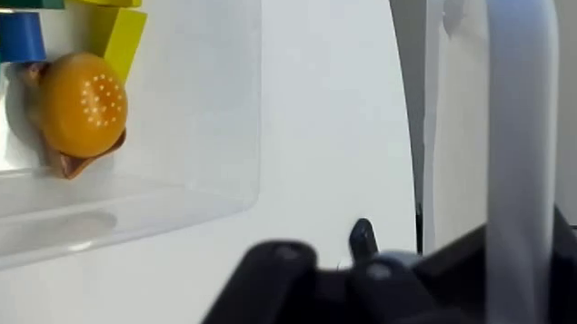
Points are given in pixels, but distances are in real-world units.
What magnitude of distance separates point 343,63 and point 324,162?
14.4cm

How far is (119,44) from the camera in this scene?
1.749ft

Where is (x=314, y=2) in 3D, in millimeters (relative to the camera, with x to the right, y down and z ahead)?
(34, -199, 832)

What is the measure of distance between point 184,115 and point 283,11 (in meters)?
0.208

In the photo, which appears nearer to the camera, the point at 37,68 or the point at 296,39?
the point at 37,68

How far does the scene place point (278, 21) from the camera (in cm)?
75.7

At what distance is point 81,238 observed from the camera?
1.719 feet

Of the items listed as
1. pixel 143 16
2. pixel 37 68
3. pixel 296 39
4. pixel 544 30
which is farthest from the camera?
pixel 296 39

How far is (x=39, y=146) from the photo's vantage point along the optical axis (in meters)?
0.492

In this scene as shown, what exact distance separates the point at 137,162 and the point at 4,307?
152mm

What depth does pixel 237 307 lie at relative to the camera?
0.378 ft

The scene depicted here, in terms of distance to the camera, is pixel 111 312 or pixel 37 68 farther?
pixel 111 312

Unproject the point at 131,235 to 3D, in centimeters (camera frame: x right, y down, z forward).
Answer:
(-12.2, 5.9, 55.7)

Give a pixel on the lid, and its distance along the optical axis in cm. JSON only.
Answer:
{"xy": [522, 122], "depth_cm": 12.9}

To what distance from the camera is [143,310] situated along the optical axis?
59.1 centimetres

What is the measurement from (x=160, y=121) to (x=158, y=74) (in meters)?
0.039

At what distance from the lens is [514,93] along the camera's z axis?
12.8cm

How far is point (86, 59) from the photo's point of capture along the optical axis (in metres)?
0.497
